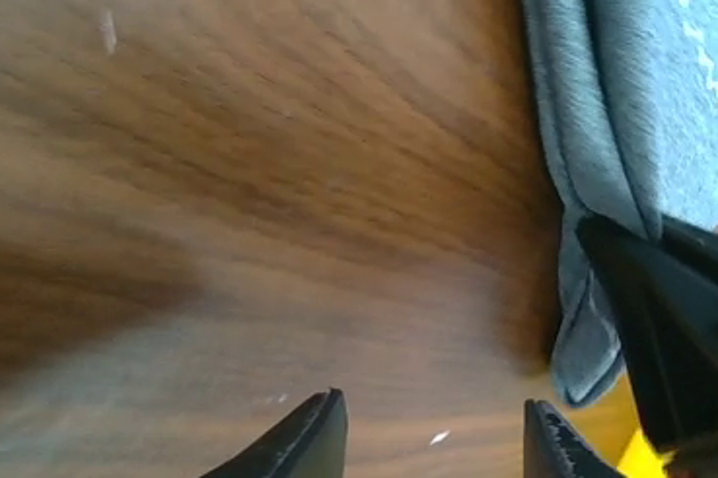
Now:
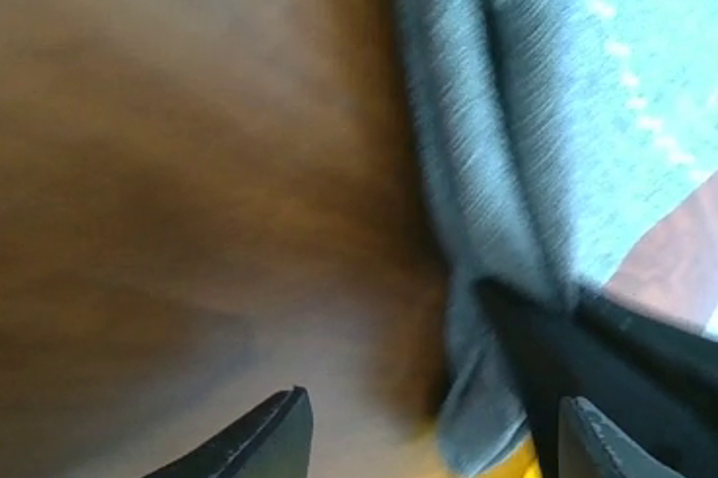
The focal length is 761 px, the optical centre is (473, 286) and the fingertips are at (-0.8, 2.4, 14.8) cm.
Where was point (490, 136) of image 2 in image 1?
[588, 88]
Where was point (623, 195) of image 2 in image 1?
[707, 171]
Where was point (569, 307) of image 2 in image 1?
[656, 232]
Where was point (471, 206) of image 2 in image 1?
[575, 148]
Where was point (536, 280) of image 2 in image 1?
[628, 211]
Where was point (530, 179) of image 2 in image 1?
[619, 121]
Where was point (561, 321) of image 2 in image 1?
[649, 245]
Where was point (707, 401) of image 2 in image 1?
out of view
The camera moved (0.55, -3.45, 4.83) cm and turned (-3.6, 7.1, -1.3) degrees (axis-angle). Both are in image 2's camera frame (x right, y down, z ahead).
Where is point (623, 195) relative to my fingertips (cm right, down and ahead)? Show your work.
Match in image 1: (707, 171)
Lens distortion: small
With the camera's turn undone = (707, 171) rotated by (3.6, -7.1, 1.3) degrees = (612, 130)
Disparity in y = 130 - 195 = -65 px
Pixels from centre = 130 - 286 = -156 px
Depth = (focal length * move down - pixels from centre * move ahead) / disparity = (761 * (-3.45) - (-156) * 4.83) / (-65) = (-2625.45 - (-753.48)) / (-65) = -1871.97 / (-65) = 28.8 cm
Right of the camera = (x - centre x) * depth / focal length = (623 - 473) * 28.8 / 761 = 5.7 cm
Down from the camera = (y - centre y) * depth / focal length = (195 - 286) * 28.8 / 761 = -3.4 cm
Offset = (right, down, depth) - fingertips = (5.7, -3.4, 28.8) - (-0.8, 2.4, 14.8) = (6.5, -5.8, 14.0) cm
Is that point where the fingertips would close? no
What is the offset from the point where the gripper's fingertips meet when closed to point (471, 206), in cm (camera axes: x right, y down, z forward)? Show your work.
Match in image 1: (575, 148)
Lens distortion: small
With the camera's turn undone = (575, 148) rotated by (3.6, -7.1, 1.3) degrees = (484, 101)
Disparity in y = 101 - 206 = -105 px
Pixels from centre = 101 - 286 = -185 px
Depth = (focal length * move down - pixels from centre * move ahead) / disparity = (761 * (-3.45) - (-185) * 4.83) / (-105) = (-2625.45 - (-893.55)) / (-105) = -1731.9 / (-105) = 16.5 cm
Right of the camera = (x - centre x) * depth / focal length = (471 - 473) * 16.5 / 761 = 0.0 cm
Down from the camera = (y - centre y) * depth / focal length = (206 - 286) * 16.5 / 761 = -1.7 cm
Offset = (right, down, depth) - fingertips = (0.0, -1.7, 16.5) - (-0.8, 2.4, 14.8) = (0.8, -4.1, 1.7) cm
Is that point where the fingertips would close? no
